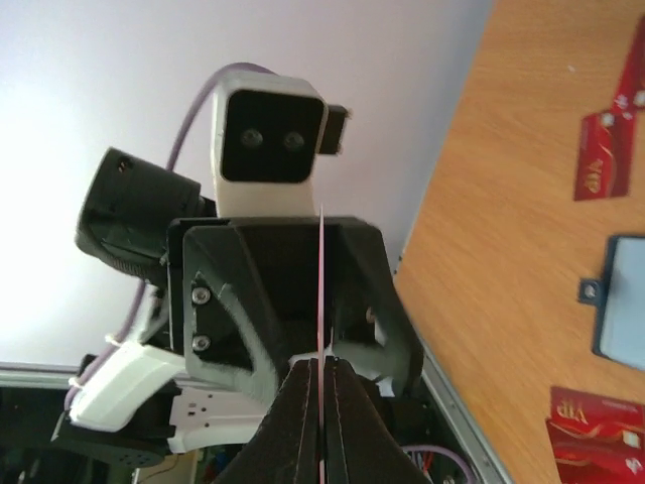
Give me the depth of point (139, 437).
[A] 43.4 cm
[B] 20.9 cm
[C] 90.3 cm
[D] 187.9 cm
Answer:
A
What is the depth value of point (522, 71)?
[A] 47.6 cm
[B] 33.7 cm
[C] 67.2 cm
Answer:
A
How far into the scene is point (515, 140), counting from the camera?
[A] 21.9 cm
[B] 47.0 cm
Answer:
B
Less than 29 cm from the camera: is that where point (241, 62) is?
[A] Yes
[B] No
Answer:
B
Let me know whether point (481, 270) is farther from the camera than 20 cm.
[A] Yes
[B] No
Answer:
A
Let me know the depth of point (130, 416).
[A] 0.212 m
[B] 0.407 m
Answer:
B
